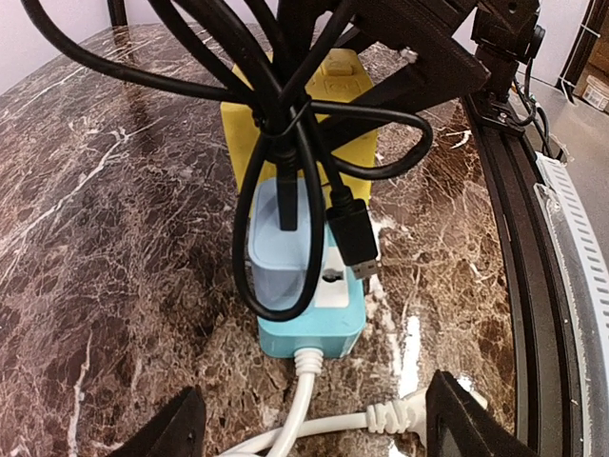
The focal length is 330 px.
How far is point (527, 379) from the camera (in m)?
0.148
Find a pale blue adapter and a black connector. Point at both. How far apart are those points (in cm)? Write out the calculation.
Pale blue adapter: pixel (330, 326), depth ≈ 13.2 cm
Black connector: pixel (349, 223), depth ≈ 11.4 cm
Difference across the image ≈ 4.3 cm
Depth difference = 13.2 − 11.4 = 1.8 cm
Distance = √(difference across the image² + depth difference²) = √(4.3² + 1.8²) = 4.7 cm
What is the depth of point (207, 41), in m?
0.434
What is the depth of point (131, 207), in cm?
21.4
